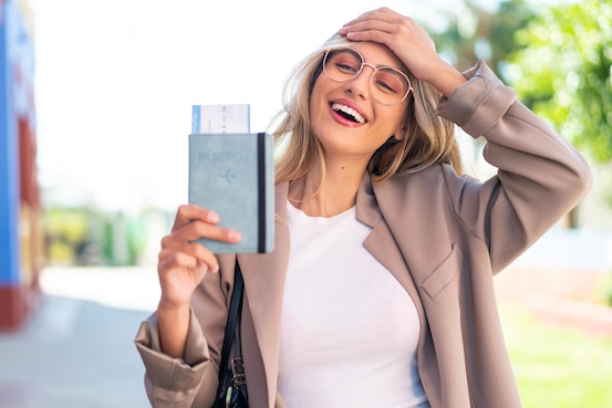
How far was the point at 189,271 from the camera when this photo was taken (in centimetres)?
195

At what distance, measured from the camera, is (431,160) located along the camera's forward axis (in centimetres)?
266

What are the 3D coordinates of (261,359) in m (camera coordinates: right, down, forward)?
(-0.10, 0.37, 2.24)

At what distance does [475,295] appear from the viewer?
2363 millimetres

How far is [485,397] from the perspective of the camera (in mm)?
2352

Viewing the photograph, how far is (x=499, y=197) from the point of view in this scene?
2.39 metres

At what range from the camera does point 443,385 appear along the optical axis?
2286 millimetres

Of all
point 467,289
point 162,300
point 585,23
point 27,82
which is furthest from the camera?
point 27,82

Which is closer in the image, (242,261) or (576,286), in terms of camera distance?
(242,261)

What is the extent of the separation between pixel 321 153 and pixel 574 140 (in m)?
11.3

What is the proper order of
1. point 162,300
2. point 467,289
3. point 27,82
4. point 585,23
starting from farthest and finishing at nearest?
point 27,82 > point 585,23 > point 467,289 > point 162,300

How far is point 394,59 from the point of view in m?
2.46

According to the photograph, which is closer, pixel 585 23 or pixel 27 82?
pixel 585 23

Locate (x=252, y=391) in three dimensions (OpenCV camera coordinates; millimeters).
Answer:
(-126, 448, 2277)

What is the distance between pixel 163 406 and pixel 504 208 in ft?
3.12

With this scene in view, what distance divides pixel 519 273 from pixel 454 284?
1363cm

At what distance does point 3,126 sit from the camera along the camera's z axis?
11951 millimetres

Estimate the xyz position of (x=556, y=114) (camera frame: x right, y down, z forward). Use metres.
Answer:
(3.42, -1.23, 13.12)

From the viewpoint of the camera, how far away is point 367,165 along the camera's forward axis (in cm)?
267

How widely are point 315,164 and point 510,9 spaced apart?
3164 cm

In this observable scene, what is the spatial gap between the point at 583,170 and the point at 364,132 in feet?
1.81

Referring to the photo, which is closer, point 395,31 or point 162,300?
point 162,300

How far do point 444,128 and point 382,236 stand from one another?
406 millimetres
